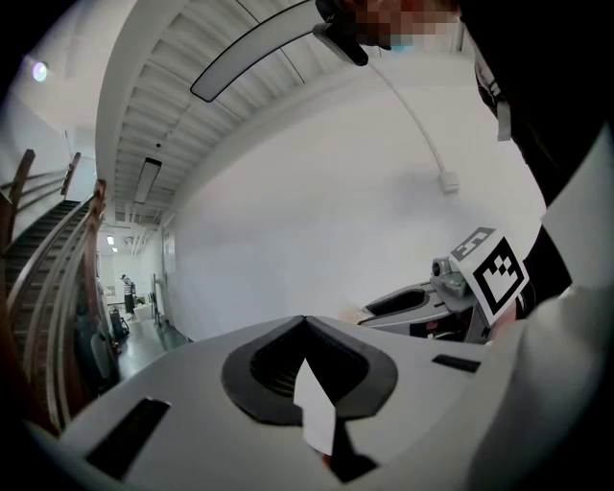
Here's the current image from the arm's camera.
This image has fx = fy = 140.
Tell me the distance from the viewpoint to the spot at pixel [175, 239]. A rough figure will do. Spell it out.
one hundred ninety centimetres
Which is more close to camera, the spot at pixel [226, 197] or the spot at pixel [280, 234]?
the spot at pixel [280, 234]
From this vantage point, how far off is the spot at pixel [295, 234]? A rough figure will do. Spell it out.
eighty-four centimetres
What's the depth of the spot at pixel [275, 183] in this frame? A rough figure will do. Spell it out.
ninety-three centimetres
